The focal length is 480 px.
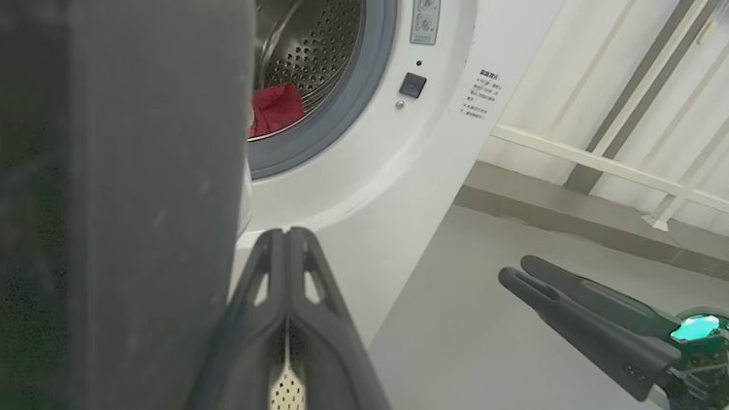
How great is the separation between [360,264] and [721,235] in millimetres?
1557

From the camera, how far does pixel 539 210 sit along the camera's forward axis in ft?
4.969

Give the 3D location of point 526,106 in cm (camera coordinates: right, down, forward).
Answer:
(48.9, -30.2, 153.2)

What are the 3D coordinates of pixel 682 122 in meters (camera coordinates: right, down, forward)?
(0.877, -0.229, 1.438)

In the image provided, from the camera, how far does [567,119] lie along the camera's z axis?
1.545m

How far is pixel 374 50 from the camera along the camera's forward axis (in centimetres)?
43.3

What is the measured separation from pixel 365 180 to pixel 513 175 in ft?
4.133

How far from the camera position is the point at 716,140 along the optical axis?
56.88 inches

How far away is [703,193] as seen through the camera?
1524mm

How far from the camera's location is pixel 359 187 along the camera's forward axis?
505 millimetres

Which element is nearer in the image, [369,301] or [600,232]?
[369,301]

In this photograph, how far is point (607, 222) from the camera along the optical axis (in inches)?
59.70

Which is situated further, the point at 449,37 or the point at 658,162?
the point at 658,162

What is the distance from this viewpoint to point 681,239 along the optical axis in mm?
1527

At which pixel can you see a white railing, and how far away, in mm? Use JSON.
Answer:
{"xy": [683, 17], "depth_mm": 1304}

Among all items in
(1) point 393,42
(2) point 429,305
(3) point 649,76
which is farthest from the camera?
(3) point 649,76

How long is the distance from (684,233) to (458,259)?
2.703ft

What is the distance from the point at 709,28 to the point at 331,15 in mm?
1117
